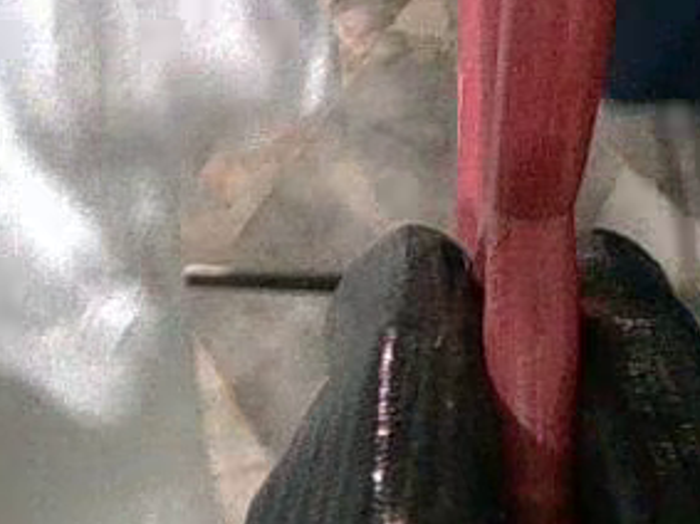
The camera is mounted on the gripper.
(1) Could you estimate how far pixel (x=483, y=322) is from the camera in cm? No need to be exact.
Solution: roughly 7 centimetres
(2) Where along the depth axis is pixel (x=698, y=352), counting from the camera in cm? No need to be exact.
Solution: roughly 7 centimetres
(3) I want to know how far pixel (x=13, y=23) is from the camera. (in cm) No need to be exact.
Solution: roughly 27 centimetres
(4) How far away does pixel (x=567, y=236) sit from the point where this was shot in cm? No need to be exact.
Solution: roughly 7 centimetres
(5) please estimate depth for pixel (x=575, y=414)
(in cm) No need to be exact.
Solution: roughly 7 centimetres
